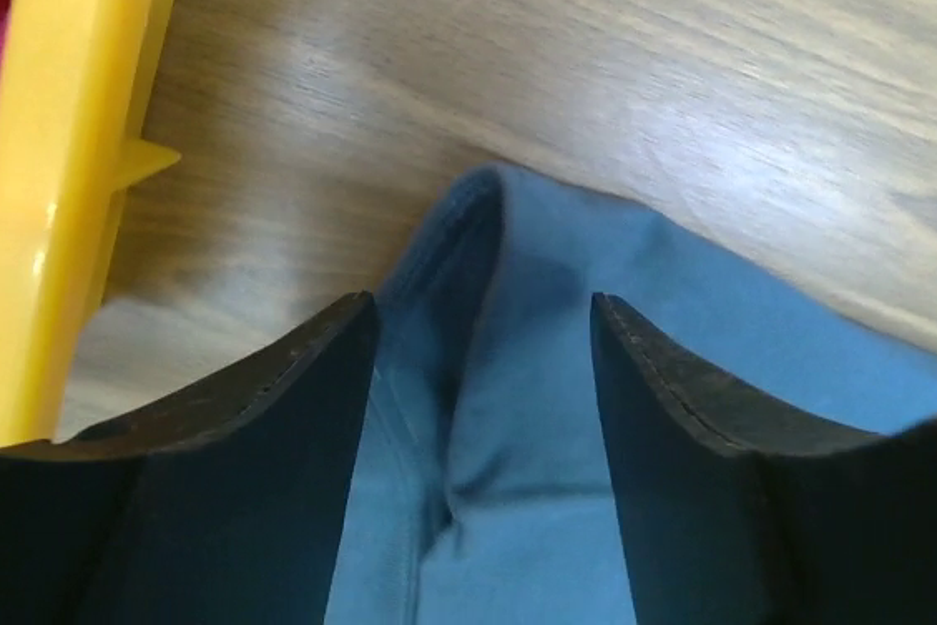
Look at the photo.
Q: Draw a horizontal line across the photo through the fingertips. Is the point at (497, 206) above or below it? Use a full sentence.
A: In the photo, the point at (497, 206) is above the fingertips.
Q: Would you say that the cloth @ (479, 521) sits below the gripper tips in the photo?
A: Yes.
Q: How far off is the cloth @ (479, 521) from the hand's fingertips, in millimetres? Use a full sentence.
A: The cloth @ (479, 521) lies roughly 68 millimetres from the fingertips.
